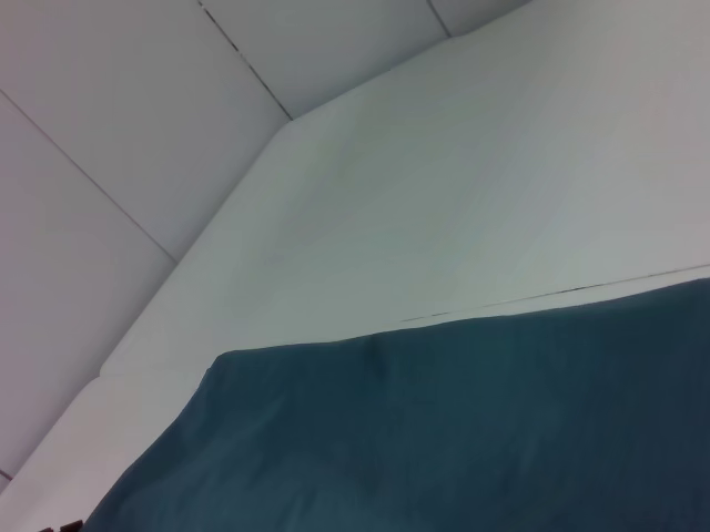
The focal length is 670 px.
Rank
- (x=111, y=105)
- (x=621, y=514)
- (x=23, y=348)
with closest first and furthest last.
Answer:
(x=621, y=514) → (x=23, y=348) → (x=111, y=105)

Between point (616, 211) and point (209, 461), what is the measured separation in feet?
1.252

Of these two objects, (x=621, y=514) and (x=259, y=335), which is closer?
(x=621, y=514)

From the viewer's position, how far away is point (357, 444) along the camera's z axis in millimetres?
470

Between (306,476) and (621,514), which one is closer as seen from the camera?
(621,514)

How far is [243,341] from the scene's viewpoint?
2.317ft

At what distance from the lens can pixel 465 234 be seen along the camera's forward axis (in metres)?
0.579

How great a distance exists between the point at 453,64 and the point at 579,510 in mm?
702

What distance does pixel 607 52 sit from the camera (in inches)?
25.95

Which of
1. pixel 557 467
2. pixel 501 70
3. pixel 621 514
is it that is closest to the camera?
pixel 621 514

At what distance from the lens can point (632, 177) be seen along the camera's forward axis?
19.37 inches

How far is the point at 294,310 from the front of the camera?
2.233ft

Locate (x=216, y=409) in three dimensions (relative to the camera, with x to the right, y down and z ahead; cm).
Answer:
(-13.3, 13.0, 62.1)

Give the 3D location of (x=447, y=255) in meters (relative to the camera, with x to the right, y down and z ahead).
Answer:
(0.074, -0.011, 0.573)

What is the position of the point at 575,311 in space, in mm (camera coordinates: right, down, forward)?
(136, 28, 428)

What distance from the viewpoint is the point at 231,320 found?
0.768 meters

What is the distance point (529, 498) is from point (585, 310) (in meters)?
0.129

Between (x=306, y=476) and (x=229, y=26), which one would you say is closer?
(x=306, y=476)

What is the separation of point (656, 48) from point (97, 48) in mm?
781

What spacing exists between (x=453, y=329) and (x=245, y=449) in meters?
0.202

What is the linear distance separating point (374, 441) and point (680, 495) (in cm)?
20.8

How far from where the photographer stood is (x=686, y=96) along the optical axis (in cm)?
52.5

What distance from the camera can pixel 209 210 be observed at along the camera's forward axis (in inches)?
44.12
